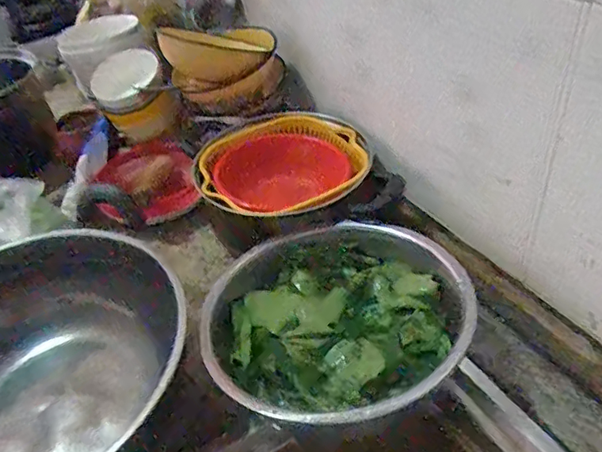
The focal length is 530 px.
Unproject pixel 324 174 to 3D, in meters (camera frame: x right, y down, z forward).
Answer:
(0.037, -0.081, 0.842)

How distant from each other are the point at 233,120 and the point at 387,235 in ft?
1.118

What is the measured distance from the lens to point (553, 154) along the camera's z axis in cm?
49.2

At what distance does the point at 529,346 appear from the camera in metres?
0.577

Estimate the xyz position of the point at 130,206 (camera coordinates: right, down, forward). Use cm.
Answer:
(-25.3, -2.9, 79.1)

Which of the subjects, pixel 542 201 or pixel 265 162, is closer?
pixel 542 201

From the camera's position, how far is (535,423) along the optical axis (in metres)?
0.543

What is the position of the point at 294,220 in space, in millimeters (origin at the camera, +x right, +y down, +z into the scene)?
(-8, -6, 654)

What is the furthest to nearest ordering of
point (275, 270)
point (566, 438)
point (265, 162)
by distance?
point (265, 162) > point (275, 270) > point (566, 438)

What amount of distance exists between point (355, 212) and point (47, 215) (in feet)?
1.583

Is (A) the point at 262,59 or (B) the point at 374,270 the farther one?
(A) the point at 262,59

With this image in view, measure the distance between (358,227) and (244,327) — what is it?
18.5 cm

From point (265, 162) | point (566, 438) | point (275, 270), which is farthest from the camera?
point (265, 162)

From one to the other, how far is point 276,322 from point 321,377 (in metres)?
0.087

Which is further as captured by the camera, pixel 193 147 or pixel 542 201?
pixel 193 147

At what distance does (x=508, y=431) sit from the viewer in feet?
1.815

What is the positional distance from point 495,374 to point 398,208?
218 millimetres

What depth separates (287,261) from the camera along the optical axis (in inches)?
24.60

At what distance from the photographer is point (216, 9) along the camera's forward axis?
0.952m

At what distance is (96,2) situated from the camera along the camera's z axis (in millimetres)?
1262

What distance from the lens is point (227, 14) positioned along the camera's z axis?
0.949 meters

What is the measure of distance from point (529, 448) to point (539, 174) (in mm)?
278

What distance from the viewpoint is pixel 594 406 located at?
525 mm
